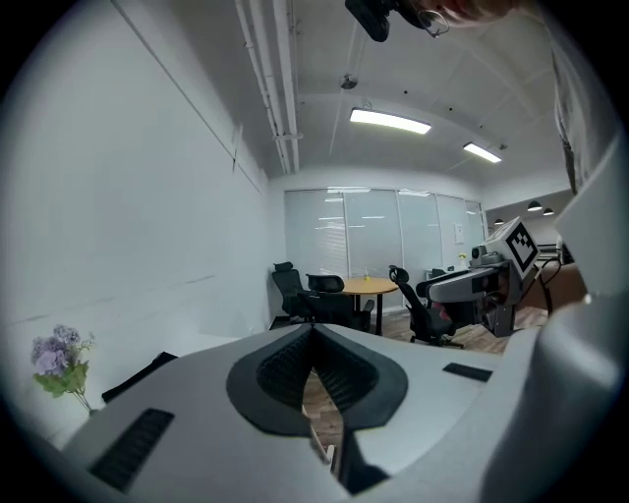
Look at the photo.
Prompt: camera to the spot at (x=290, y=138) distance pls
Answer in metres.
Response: 1.58 m

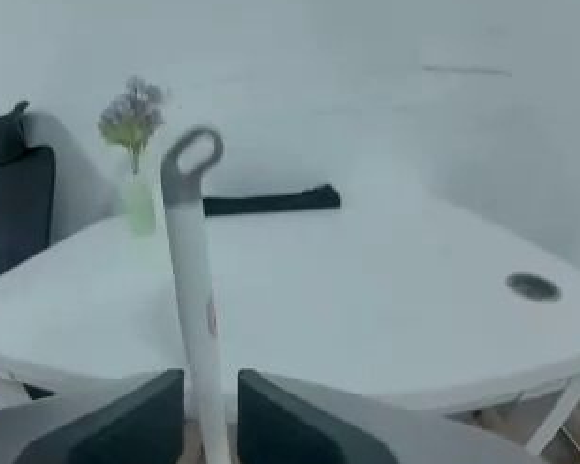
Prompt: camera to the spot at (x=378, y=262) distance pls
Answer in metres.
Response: 0.38 m

